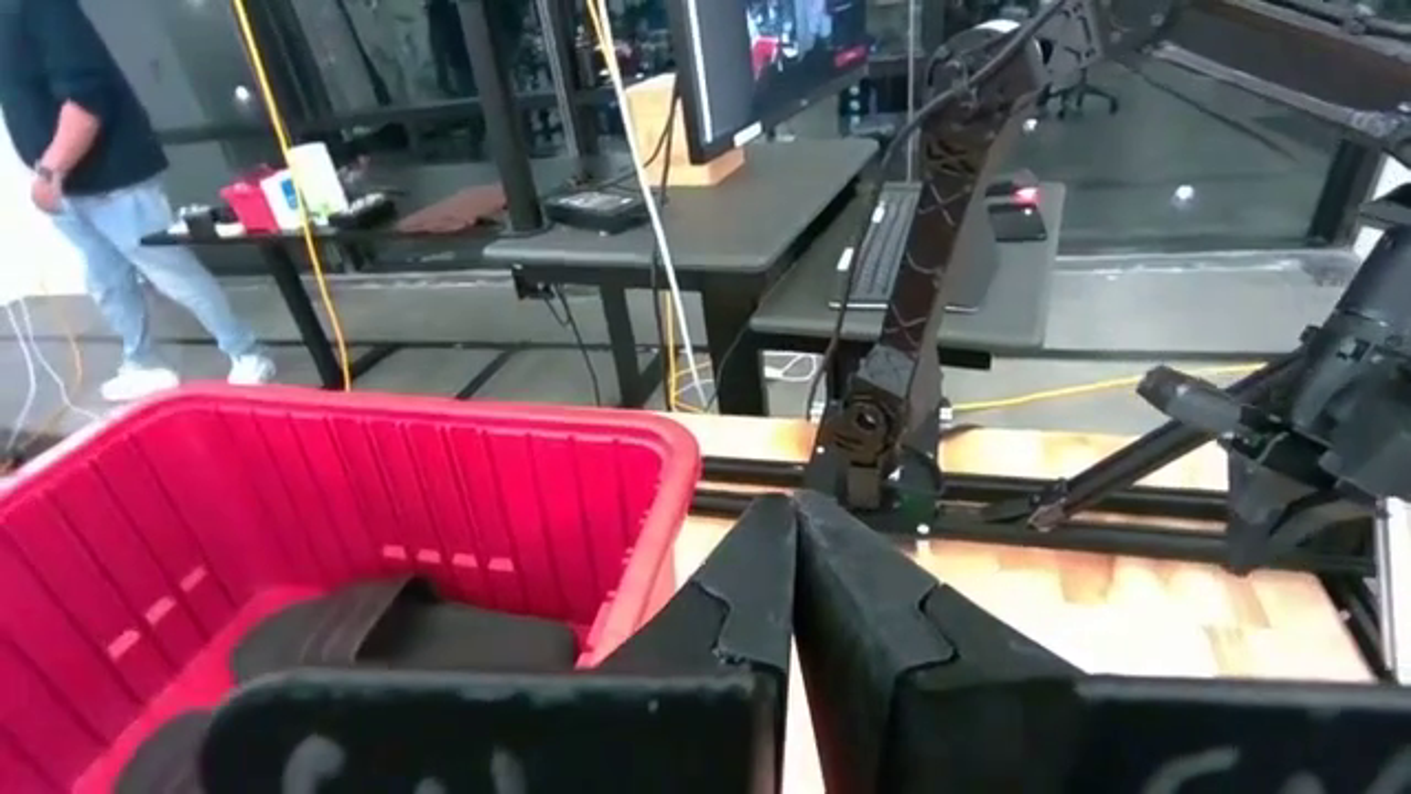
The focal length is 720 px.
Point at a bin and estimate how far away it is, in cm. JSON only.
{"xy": [248, 497], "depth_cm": 58.6}
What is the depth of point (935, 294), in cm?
52.8
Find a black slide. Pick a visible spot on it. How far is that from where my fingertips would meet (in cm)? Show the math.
Where the fingertips would meet: pixel (778, 529), depth ≈ 11.0 cm
Black slide: pixel (380, 625), depth ≈ 51.8 cm
Ahead = object depth - fingertip depth = 51.8 - 11.0 = 40.8 cm
Right of the fingertips ≈ -25.2 cm
Down from the fingertips ≈ 14.2 cm
Distance = √(ahead² + right² + down²) = √(40.8² + (-25.2)² + 14.2²) = 50.0 cm
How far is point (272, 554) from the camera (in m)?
0.619
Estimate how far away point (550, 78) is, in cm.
347.9
